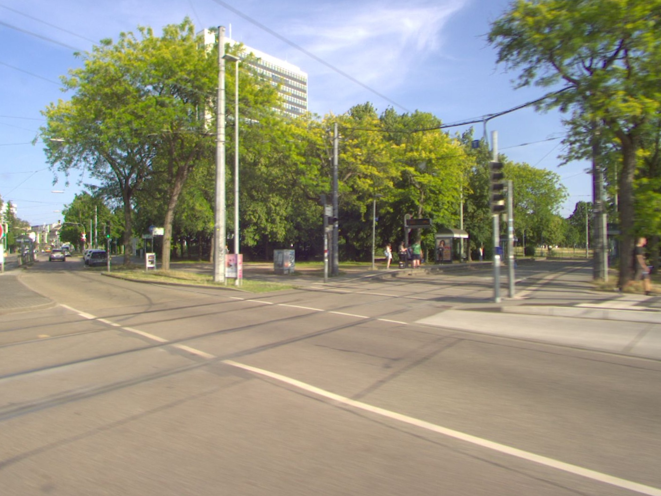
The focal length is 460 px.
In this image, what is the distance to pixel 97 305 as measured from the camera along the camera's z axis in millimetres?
12340

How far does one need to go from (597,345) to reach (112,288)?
16894 mm

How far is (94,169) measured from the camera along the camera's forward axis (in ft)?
125

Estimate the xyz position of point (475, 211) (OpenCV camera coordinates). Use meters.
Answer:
(14.36, -3.53, 47.34)

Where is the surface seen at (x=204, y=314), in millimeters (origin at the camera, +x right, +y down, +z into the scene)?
(-3043, 1538, 10834)

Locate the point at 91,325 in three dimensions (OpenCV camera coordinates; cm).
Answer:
(-476, 149, 877)

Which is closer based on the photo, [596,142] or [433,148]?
[596,142]

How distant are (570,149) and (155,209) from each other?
33.3 metres

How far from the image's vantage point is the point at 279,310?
11495 millimetres

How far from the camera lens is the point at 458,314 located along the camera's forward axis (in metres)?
11.0

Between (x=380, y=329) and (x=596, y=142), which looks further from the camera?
(x=596, y=142)

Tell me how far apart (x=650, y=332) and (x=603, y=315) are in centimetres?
131

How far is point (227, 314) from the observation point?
10622 mm

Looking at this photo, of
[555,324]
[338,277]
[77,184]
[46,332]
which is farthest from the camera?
[77,184]

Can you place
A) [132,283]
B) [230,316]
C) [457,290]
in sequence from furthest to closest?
[132,283], [457,290], [230,316]

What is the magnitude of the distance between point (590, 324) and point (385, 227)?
36.9m

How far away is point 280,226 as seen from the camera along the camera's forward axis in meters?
45.2

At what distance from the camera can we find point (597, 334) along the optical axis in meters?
8.58

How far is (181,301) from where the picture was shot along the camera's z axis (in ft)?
43.9

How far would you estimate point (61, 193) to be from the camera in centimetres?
5001

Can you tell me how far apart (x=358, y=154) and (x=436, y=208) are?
15037 millimetres

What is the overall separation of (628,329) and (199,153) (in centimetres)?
2326
